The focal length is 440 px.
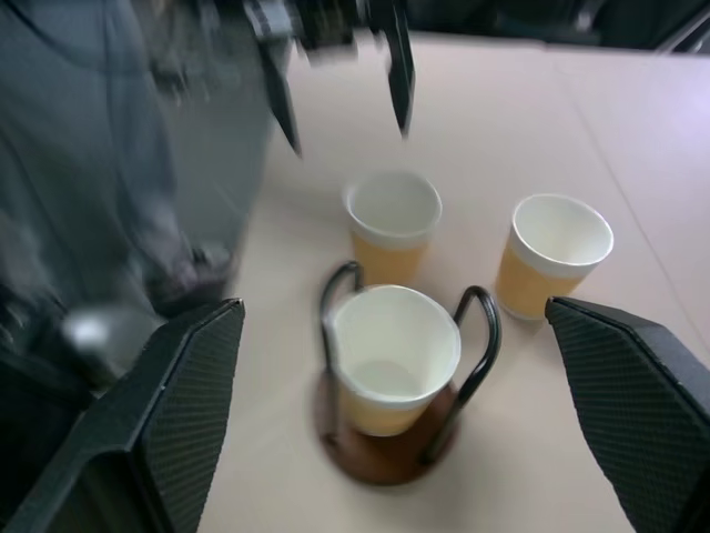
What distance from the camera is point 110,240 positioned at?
0.847 m

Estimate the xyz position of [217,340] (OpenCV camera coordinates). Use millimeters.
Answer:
(-26, 15, 86)

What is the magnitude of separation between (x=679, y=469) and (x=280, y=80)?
0.289 m

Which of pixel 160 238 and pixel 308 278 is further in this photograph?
pixel 160 238

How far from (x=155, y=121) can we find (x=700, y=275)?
2.874 ft

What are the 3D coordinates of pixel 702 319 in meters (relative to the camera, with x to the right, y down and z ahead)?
(0.313, 0.047, 0.382)

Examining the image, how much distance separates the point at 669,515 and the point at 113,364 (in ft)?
1.476

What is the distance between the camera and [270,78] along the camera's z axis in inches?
11.31

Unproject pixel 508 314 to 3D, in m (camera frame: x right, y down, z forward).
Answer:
(0.136, 0.041, 0.372)

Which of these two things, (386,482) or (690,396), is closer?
(690,396)

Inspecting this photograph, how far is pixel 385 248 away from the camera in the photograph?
32.0 cm

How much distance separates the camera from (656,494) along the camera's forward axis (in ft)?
0.223

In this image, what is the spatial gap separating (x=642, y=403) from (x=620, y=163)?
0.543 meters

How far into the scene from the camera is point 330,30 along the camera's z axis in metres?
0.284

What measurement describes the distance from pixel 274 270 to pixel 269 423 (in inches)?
5.34

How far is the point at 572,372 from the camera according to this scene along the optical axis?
94 millimetres

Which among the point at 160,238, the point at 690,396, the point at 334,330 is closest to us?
the point at 690,396

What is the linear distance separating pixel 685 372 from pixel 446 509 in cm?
25.4

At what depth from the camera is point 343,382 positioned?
0.782 ft

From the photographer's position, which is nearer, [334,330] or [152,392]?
[152,392]

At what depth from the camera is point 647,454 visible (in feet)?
0.228

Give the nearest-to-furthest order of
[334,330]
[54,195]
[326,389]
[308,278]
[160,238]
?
[334,330] → [326,389] → [308,278] → [54,195] → [160,238]

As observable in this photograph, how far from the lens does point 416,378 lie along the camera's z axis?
12.82 inches
